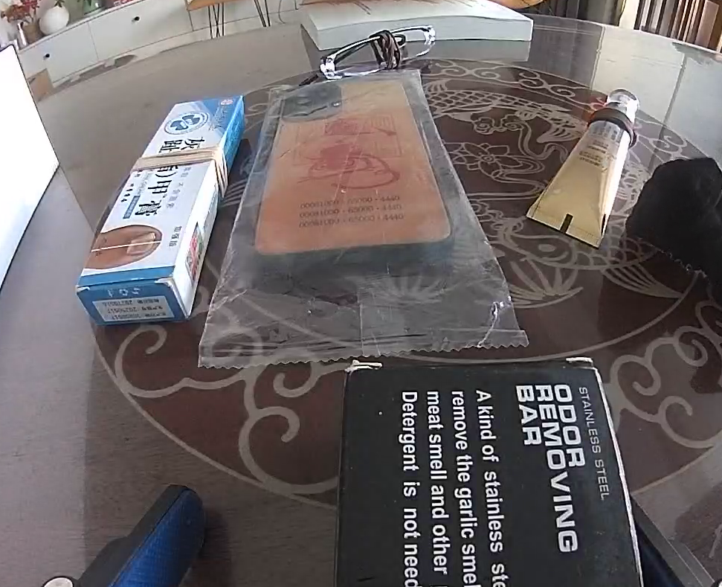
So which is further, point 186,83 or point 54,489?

Point 186,83 is further away.

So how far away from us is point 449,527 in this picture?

3 inches.

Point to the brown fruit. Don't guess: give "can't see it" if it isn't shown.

can't see it

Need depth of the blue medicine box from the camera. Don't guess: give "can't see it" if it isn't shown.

I'd say 7 inches.

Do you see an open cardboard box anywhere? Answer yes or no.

no

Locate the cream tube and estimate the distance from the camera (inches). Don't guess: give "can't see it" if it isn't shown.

592,172, 8 inches

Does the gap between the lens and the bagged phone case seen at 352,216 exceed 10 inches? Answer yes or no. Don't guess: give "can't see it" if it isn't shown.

no

